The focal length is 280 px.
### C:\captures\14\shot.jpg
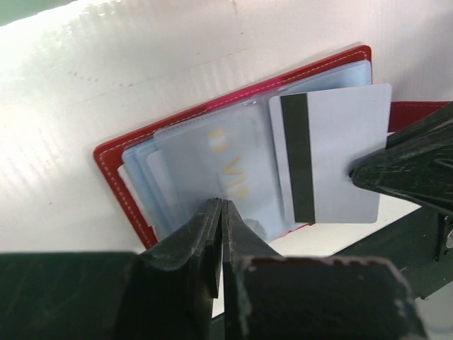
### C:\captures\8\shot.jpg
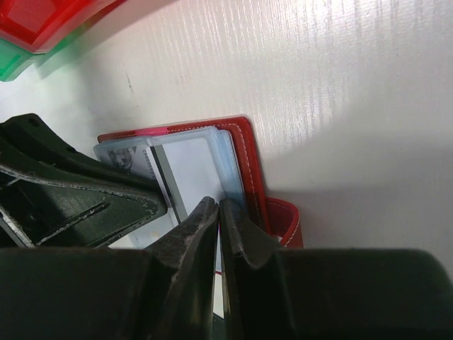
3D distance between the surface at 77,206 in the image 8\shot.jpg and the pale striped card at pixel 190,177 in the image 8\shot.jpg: 75 mm
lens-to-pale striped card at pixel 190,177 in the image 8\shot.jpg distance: 165 mm
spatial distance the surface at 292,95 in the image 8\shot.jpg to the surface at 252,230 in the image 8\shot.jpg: 55 mm
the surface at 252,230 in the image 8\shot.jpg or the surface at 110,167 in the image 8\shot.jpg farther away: the surface at 110,167 in the image 8\shot.jpg
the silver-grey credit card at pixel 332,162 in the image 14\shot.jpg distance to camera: 149 mm
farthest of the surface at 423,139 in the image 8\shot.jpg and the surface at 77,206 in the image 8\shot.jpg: the surface at 77,206 in the image 8\shot.jpg
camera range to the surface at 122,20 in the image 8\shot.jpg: 160 mm
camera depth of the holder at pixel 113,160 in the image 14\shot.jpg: 134 mm
